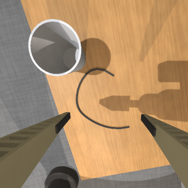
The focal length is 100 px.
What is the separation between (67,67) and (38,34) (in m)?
0.085

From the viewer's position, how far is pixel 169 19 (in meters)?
0.188

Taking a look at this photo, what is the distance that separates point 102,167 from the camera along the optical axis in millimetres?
272

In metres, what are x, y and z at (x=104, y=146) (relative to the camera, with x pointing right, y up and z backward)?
(0.030, -0.139, -0.259)

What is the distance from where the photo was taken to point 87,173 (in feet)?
0.923

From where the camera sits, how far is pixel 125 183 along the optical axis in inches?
10.81

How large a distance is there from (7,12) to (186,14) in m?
0.378

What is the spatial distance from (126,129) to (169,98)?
127 millimetres

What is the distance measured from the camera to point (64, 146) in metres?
0.276

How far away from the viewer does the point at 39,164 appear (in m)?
0.297

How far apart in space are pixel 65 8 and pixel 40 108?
0.235 metres

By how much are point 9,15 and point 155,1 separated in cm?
31.0

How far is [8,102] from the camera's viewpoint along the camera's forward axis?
27.2 centimetres

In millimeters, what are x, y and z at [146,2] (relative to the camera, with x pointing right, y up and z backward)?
(108, 187, -189)

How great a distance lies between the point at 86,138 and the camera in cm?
26.1

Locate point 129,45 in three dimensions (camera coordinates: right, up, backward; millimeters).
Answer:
(79, 106, -208)

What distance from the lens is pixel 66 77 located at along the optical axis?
0.783ft
